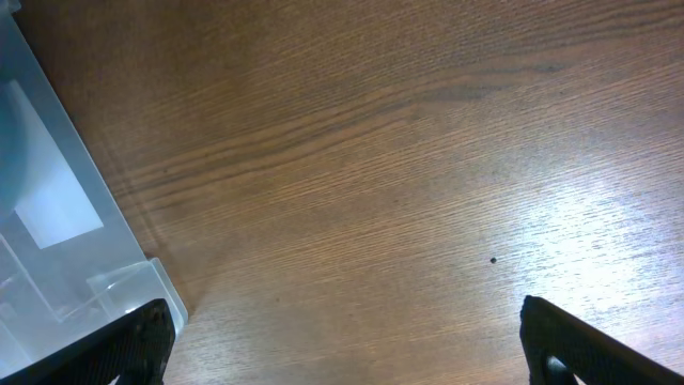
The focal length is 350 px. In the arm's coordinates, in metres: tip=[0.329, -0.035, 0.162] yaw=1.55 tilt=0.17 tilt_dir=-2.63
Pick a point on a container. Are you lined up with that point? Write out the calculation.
Container: at (79, 276)
Going straight down, the gripper lands at: (360, 174)
Error right in the image ≈ -0.247 m
Error up in the image ≈ -0.100 m
Image right, in the arm's axes = (cos(yaw), sin(yaw)) = (cos(1.55), sin(1.55)) = (0.021, 1.000)
Image up, in the arm's axes = (-sin(yaw), cos(yaw)) = (-1.000, 0.021)
Move = error right × image right + error up × image up = -0.247 × (0.021, 1.000) + (-0.100) × (-1.000, 0.021) = (0.095, -0.249) m
New position = tip + move = (0.329, -0.035) + (0.095, -0.249) = (0.424, -0.284) m
Distance to move = √(0.095² + (-0.249)²) = 0.267 m
Lined up (within 0.02 m)? 0.267 ≥ 0.02, so no
